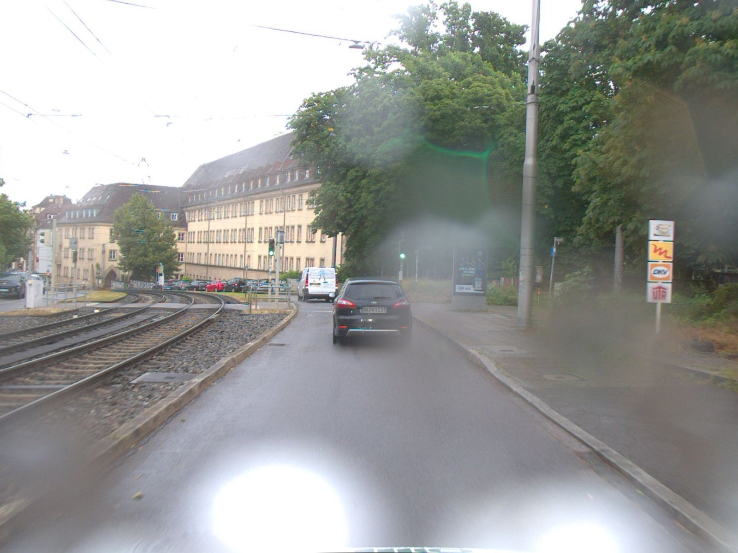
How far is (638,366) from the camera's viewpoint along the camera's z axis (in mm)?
11957

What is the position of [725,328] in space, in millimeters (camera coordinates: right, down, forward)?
(6595, 910, 13729)

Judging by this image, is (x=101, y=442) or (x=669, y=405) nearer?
(x=101, y=442)

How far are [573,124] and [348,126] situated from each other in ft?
65.0

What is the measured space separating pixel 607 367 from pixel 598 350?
271cm

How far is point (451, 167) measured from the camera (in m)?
52.5

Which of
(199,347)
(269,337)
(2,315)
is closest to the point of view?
(199,347)

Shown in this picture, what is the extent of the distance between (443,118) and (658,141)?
37.4 meters

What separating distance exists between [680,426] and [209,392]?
5449 mm

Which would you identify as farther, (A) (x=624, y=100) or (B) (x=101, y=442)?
(A) (x=624, y=100)

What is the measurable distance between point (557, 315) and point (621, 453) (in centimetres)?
1189

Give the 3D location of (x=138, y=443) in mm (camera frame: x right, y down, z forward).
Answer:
(-1996, 1375, 6462)

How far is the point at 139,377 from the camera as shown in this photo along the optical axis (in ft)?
33.2

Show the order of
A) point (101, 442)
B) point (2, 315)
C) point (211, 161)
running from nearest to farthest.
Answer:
1. point (101, 442)
2. point (2, 315)
3. point (211, 161)

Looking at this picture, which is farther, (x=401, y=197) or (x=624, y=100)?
(x=401, y=197)

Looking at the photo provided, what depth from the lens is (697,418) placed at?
7.70 meters

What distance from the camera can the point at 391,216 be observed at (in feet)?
165

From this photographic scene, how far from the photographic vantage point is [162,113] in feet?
62.9

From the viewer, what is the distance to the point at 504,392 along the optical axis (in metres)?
9.95

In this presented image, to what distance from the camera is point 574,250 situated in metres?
42.3

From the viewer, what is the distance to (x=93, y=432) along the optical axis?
656 centimetres

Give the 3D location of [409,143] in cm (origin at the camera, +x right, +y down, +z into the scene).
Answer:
(280, -874, 5097)

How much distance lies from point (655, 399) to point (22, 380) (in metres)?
8.67
